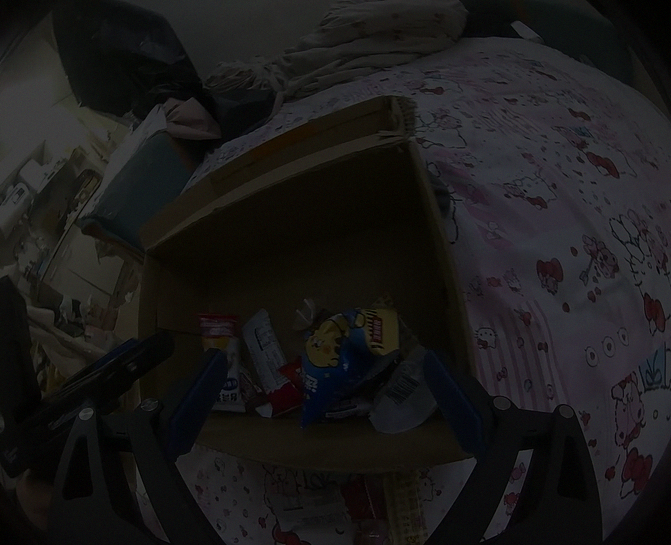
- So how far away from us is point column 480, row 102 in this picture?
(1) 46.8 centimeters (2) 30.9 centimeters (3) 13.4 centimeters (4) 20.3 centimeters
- (2) 30.9 centimeters
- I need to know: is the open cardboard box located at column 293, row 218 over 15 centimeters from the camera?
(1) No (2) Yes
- (2) Yes
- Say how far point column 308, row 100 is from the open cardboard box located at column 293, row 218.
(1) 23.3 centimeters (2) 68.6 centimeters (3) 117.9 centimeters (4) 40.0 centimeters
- (2) 68.6 centimeters
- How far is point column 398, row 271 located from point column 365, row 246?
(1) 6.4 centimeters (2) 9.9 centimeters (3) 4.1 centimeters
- (3) 4.1 centimeters
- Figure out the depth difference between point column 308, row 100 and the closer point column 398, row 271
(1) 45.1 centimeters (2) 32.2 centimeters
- (1) 45.1 centimeters
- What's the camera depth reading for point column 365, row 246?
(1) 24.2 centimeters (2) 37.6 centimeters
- (1) 24.2 centimeters
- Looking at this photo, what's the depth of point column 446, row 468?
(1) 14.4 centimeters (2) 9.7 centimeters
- (1) 14.4 centimeters
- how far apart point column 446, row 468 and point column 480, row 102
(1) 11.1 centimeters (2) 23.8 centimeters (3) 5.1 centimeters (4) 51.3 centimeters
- (4) 51.3 centimeters
